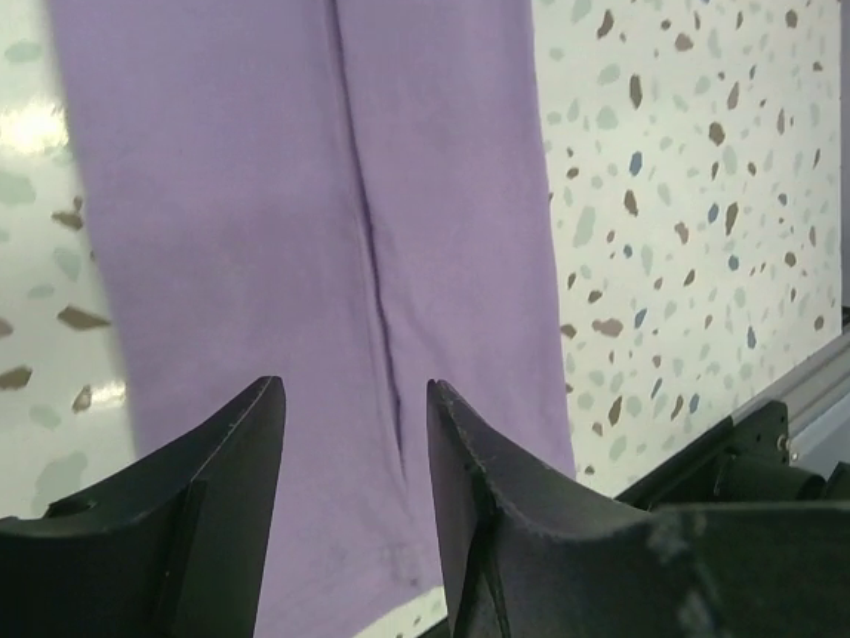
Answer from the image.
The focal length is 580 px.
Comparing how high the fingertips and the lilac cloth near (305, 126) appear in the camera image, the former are lower.
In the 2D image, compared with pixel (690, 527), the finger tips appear higher.
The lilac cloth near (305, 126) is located 14.6 centimetres from the end effector's fingertips.
